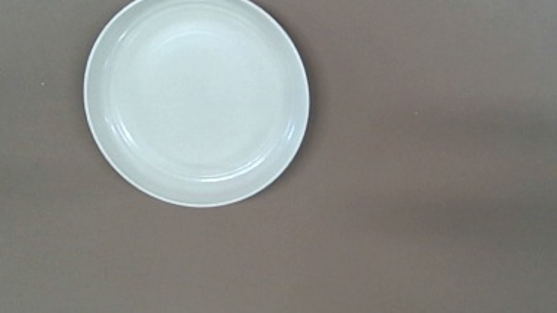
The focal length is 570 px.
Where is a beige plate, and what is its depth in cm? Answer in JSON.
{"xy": [197, 96], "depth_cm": 52.4}
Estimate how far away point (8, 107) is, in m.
0.533
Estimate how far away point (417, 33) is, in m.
0.510
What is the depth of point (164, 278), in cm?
57.9
